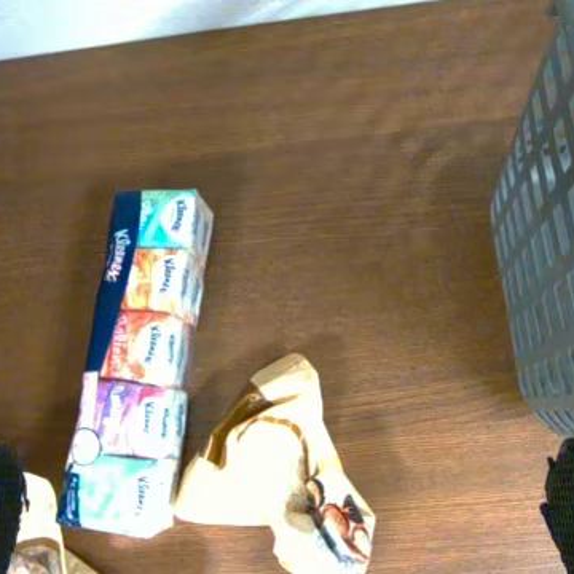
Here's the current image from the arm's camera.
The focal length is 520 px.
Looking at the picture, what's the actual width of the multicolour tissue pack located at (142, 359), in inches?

3.0 in

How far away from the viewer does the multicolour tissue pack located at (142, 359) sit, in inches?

15.4 in

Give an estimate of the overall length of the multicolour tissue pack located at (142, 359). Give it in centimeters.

26.5 cm

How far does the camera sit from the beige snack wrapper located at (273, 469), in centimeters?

38.6 cm

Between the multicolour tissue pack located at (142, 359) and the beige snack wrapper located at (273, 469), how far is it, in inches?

5.0 in

